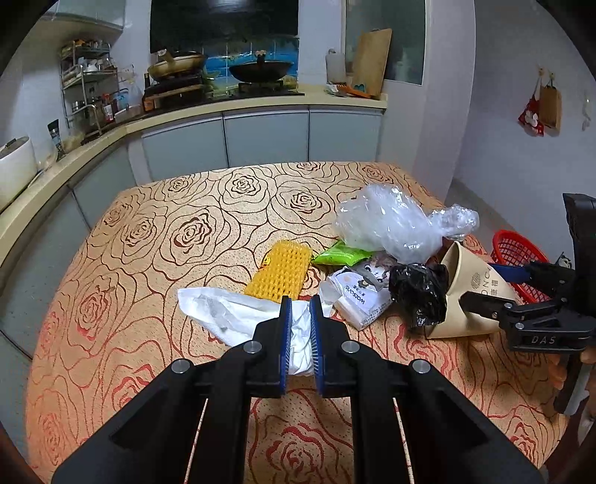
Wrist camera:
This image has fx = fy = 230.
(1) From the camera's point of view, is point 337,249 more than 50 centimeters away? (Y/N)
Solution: N
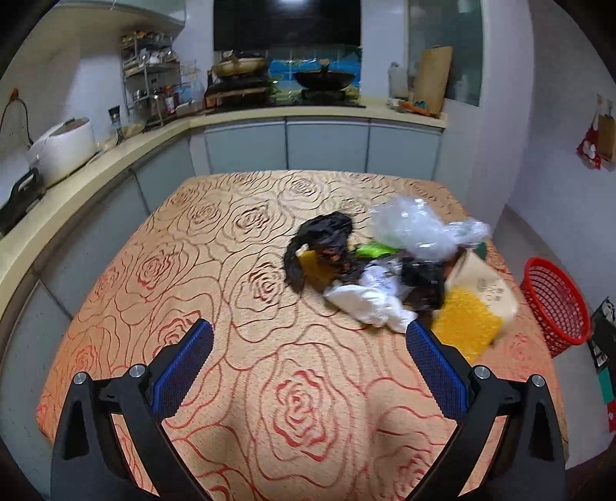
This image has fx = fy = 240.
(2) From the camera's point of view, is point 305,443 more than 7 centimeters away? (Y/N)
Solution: Y
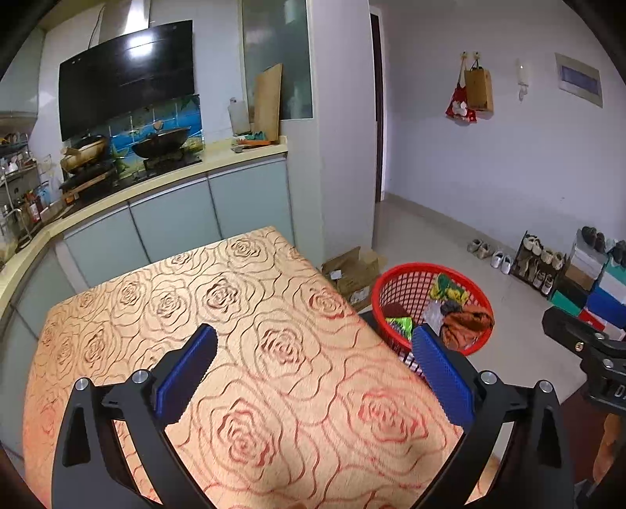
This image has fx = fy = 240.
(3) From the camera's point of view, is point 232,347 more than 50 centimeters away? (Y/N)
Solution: N
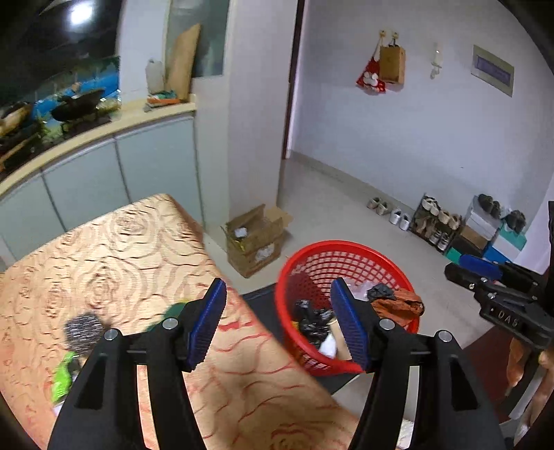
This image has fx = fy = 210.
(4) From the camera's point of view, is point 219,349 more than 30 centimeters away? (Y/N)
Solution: N
